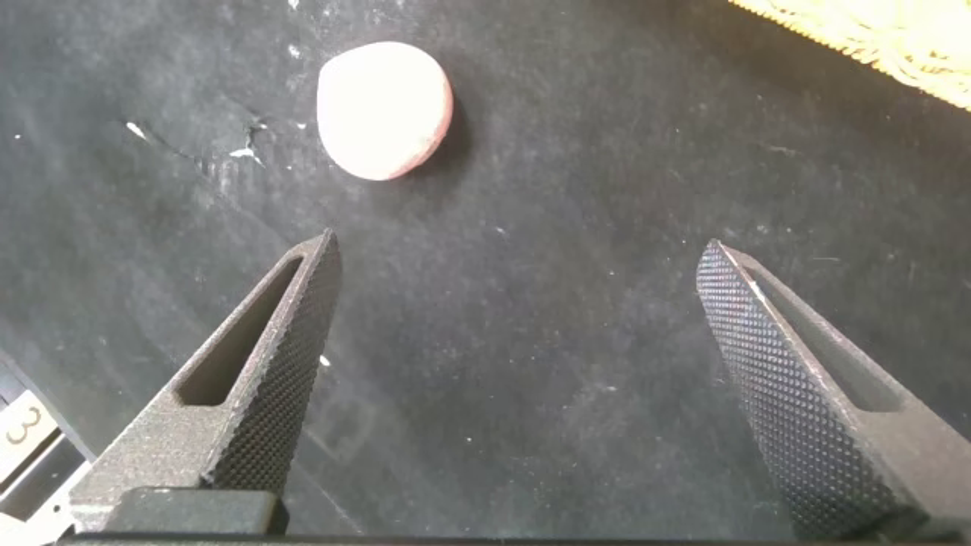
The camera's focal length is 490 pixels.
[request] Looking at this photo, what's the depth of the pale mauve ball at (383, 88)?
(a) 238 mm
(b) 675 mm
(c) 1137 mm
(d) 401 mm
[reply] (a)
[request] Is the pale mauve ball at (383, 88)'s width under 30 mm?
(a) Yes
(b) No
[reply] (b)
